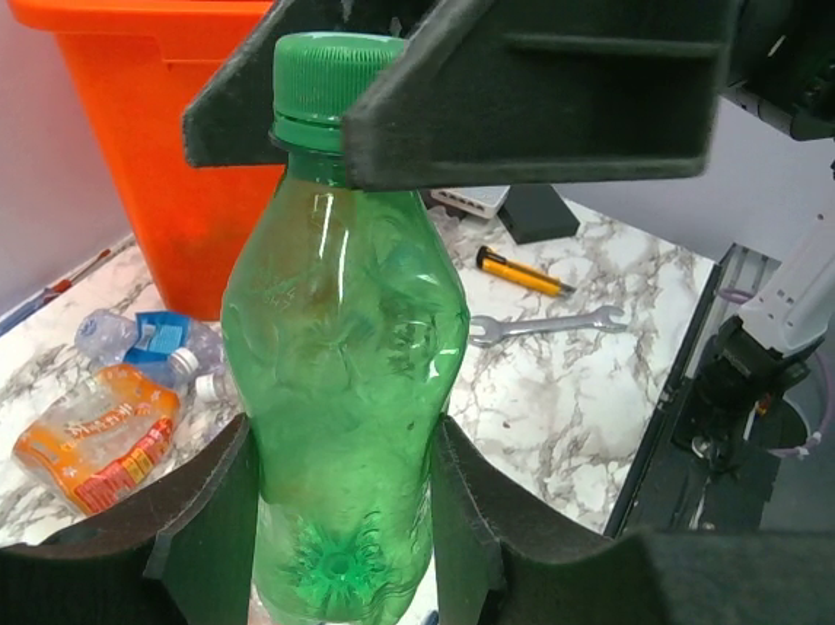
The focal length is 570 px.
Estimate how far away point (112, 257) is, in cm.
78.5
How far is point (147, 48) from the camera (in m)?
0.44
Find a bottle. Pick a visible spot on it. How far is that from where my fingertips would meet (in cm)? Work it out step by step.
Where the fingertips would meet: pixel (347, 429), depth ≈ 14.9 cm
Bottle: pixel (347, 313), depth ≈ 11.6 cm
Ahead = object depth − fingertip depth = 11.6 − 14.9 = -3.3 cm
Right of the fingertips ≈ 0.1 cm
Down from the fingertips ≈ -2.7 cm
Distance = √(ahead² + right² + down²) = √((-3.3)² + 0.1² + (-2.7)²) = 4.3 cm
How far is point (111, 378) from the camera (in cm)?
60.8
